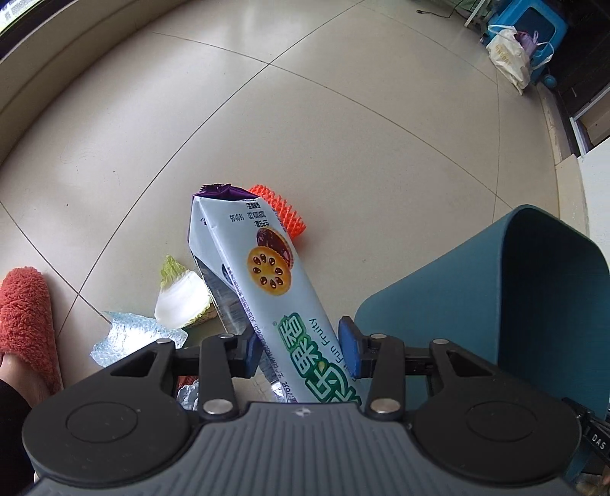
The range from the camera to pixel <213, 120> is 0.479 m.
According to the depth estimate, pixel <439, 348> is 0.089 m from the camera.
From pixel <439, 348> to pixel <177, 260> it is 0.400 m.
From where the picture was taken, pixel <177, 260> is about 0.401 m away.
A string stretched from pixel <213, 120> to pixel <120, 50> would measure 0.456 m.
